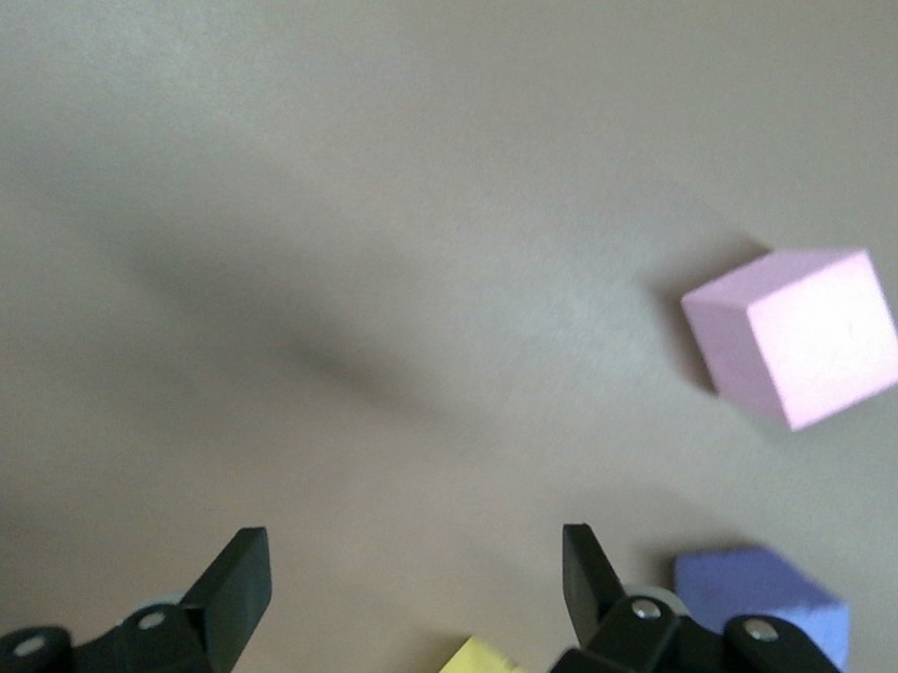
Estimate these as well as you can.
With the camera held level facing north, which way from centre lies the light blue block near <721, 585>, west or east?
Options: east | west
east
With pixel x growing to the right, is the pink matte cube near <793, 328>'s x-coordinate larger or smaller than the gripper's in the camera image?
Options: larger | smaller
larger
